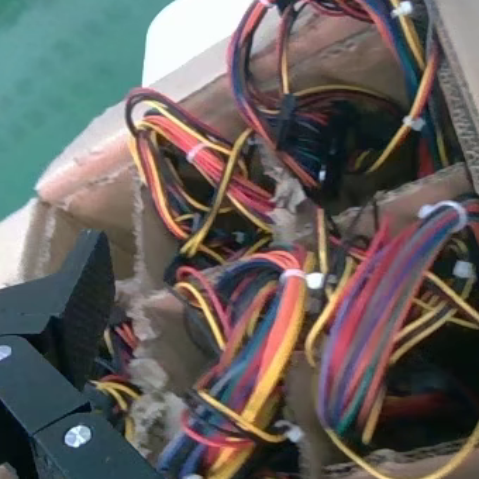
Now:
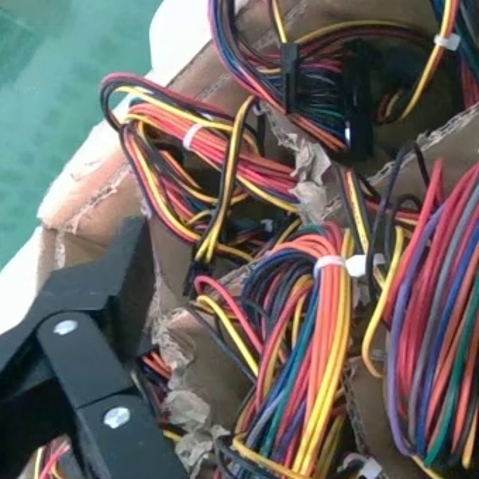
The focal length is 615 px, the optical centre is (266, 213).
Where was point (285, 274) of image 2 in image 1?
[254, 277]
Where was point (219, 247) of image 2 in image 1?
[200, 246]
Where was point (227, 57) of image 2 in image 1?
[236, 92]
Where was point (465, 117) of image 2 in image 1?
[415, 186]
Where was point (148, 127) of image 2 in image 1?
[160, 136]
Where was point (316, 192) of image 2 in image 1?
[288, 218]
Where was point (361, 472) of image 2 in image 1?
[287, 434]
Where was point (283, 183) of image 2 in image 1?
[263, 206]
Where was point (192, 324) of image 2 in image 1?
[164, 306]
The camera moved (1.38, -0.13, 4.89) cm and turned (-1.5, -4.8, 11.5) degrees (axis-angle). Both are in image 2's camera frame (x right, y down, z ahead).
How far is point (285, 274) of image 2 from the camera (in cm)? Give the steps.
Match in image 1: (254, 277)
Lens distortion: small
Without the rotation = (254, 277) rotated by (1.5, 4.8, -11.5) degrees = (317, 257)
Parallax in x = 317 - 285 = 32 px
Pixels from centre = 317 - 266 = 51 px
Depth = (focal length * move right - pixels from centre * move ahead) / parallax = (615 * 1.38 - 51 * 4.89) / 32 = (848.7 - 249.39) / 32 = 599.31 / 32 = 18.7 cm
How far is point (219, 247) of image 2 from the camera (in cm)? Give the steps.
Match in image 1: (200, 246)
Lens distortion: small
Without the rotation = (200, 246) rotated by (1.5, 4.8, -11.5) degrees = (258, 237)
Parallax in x = 258 - 219 = 39 px
Pixels from centre = 258 - 266 = -8 px
Depth = (focal length * move right - pixels from centre * move ahead) / parallax = (615 * 1.38 - (-8) * 4.89) / 39 = (848.7 - (-39.12)) / 39 = 887.82 / 39 = 22.8 cm
